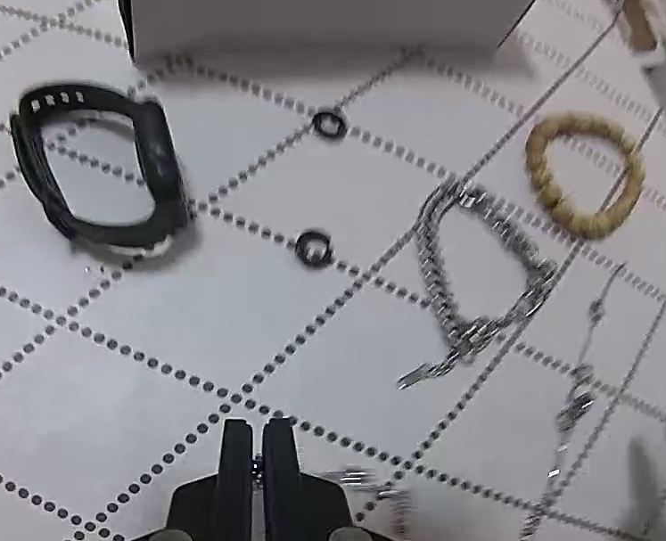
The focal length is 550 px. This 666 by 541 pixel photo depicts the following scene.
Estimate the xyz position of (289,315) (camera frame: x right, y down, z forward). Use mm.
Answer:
(-15, 15, 184)

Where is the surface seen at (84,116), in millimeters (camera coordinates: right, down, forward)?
(-93, -60, 188)

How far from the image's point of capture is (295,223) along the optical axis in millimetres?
196

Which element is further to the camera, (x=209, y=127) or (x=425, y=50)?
(x=425, y=50)

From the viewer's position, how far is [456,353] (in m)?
0.197

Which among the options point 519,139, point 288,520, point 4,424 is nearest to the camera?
point 288,520

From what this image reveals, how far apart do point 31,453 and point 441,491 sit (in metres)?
0.138

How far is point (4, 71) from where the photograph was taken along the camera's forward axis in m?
0.186

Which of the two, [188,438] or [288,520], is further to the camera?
[188,438]

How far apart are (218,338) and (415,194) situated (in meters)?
0.096

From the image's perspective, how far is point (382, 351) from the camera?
0.189 m

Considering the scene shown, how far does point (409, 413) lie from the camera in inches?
7.27

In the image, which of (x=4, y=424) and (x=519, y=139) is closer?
(x=4, y=424)

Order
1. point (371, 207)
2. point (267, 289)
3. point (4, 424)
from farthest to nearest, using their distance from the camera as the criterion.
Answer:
point (371, 207) > point (267, 289) > point (4, 424)

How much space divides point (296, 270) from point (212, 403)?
54 millimetres

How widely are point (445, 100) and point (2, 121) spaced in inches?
7.40

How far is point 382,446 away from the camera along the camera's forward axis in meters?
0.178

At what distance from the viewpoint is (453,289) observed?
0.673ft

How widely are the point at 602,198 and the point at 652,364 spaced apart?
8.3cm

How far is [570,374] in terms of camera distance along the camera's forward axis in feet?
0.684

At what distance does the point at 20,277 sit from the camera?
0.162m

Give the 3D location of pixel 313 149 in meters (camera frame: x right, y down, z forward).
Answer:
(-0.007, -0.047, 0.209)

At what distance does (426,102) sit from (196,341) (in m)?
0.144
